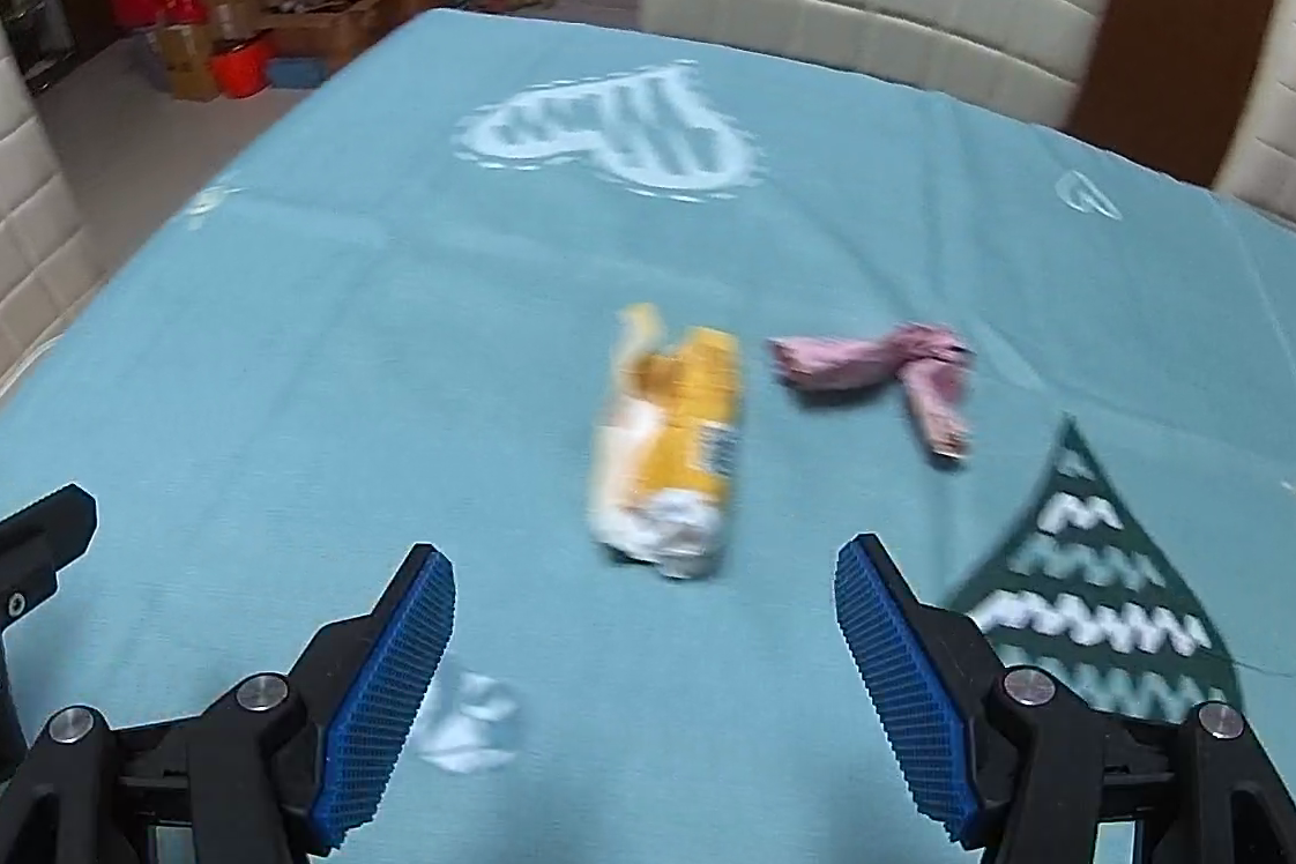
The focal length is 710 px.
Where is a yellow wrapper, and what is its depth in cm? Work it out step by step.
Pixel: (675, 467)
Edges: (597, 431), (731, 451)
Span in the image = sqrt((731 - 597)**2 + (451 - 431)**2) = 135 px
Real span ~ 4.5 cm
Distance = focal length * real span / span in the image = 710 * 4.5 / 135 = 23.7 cm
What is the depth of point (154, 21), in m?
1.86
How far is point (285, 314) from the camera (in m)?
0.28
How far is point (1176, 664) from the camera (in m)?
0.19
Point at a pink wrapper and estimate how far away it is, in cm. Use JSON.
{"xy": [877, 369], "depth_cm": 25.4}
